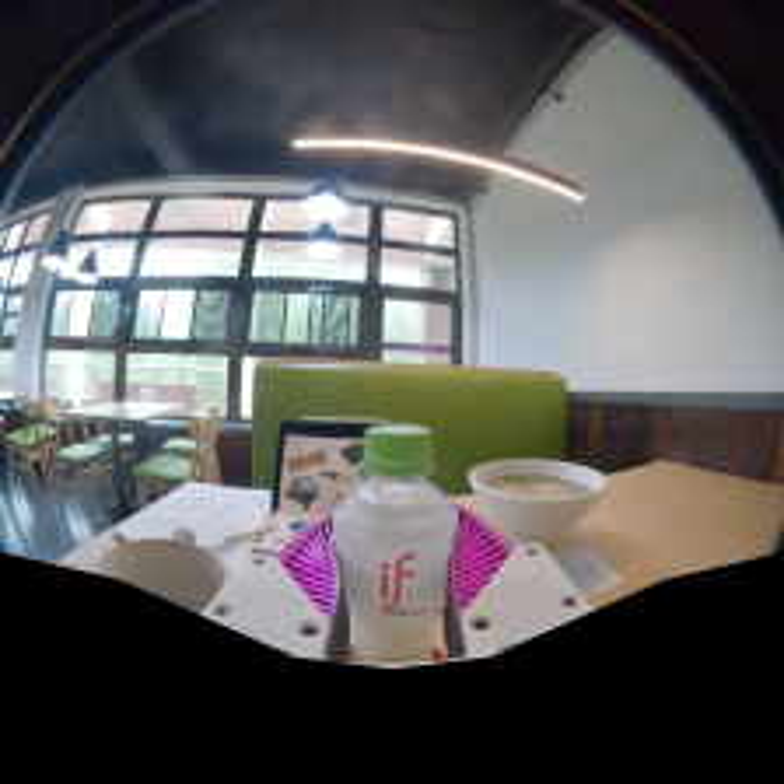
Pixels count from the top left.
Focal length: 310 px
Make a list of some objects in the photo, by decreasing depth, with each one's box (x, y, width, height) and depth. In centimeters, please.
- black pendant lamp: [304, 224, 36, 35]; 217.3 cm
- wooden chair: [161, 410, 59, 73]; 194.8 cm
- black pendant lamp: [301, 178, 49, 46]; 164.5 cm
- wooden chair: [133, 416, 84, 92]; 128.6 cm
- green bench seat: [252, 364, 315, 130]; 114.9 cm
- linear ceiling light: [294, 136, 290, 67]; 88.9 cm
- white paper sheet: [116, 483, 154, 63]; 39.6 cm
- beige bowl: [469, 458, 137, 84]; 29.2 cm
- white paper sheet: [553, 546, 70, 49]; 26.9 cm

